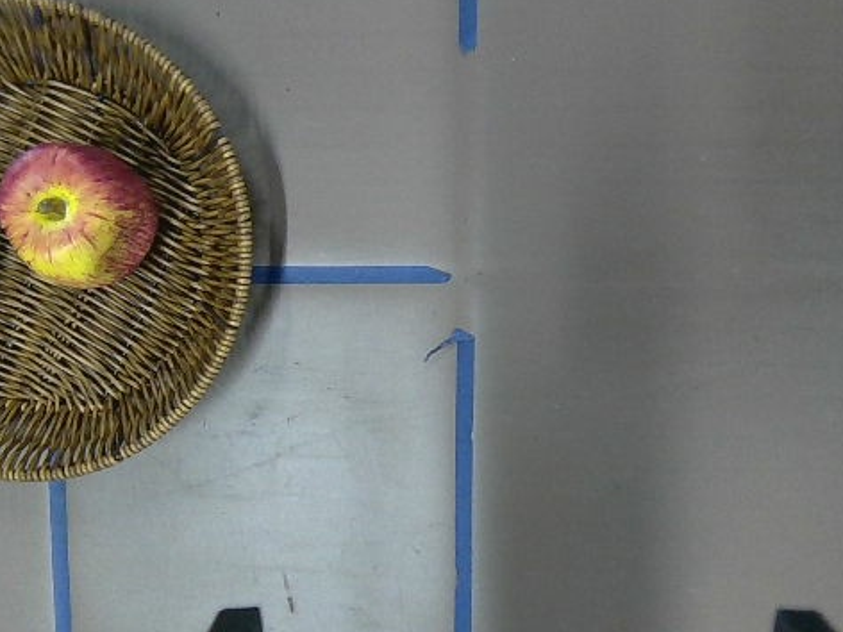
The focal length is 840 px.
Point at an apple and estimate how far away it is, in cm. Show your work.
Pixel: (75, 209)
Edges: (32, 270), (117, 157)
Span in pixels = sqrt((117 - 32)^2 + (270 - 157)^2) = 141 px
True span ≈ 7.0 cm
Distance from the camera = focal length * true span / span in pixels = 840 * 7.0 / 141 = 41.7 cm
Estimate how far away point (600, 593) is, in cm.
47.7
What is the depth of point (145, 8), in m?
0.446
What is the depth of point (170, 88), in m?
0.424
